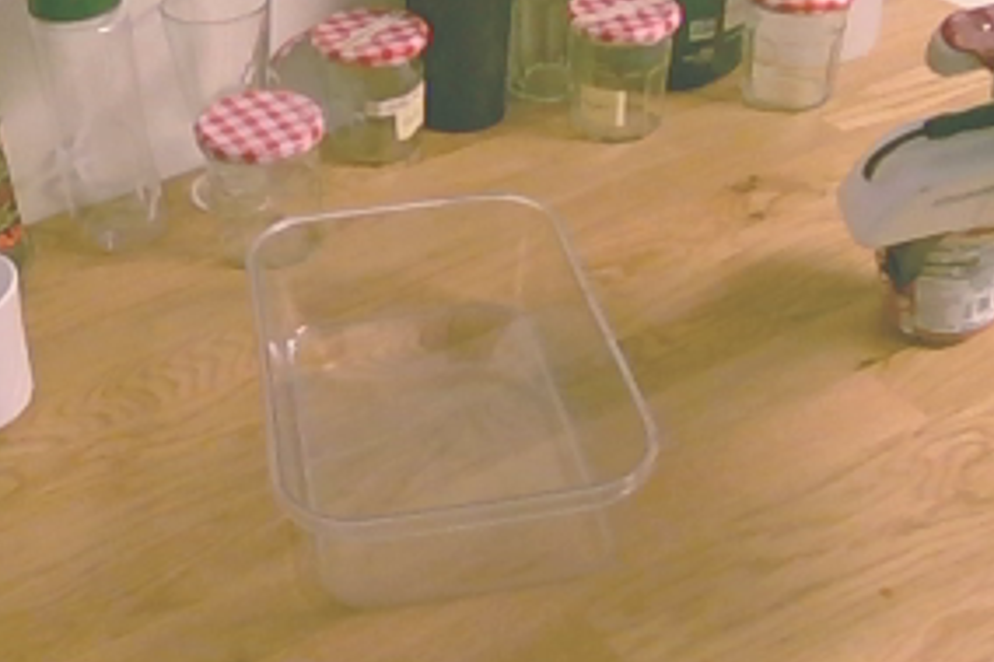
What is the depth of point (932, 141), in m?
0.642
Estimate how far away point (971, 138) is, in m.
0.652
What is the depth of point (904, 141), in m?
0.643
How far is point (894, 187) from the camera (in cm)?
66.3
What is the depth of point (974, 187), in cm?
67.7
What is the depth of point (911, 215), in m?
0.684
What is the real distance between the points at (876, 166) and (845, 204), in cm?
5.0
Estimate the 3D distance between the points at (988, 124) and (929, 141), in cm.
2.9
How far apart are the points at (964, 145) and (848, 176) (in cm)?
6.1
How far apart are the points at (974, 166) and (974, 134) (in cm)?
1.5
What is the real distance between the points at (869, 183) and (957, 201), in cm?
4.5
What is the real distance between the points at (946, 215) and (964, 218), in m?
0.016
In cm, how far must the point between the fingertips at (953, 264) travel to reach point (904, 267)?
6.0
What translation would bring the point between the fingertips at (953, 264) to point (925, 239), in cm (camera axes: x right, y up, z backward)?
-4.7, 1.0, 7.8
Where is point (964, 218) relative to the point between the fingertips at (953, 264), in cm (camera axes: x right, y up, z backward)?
-4.2, 1.8, 11.3
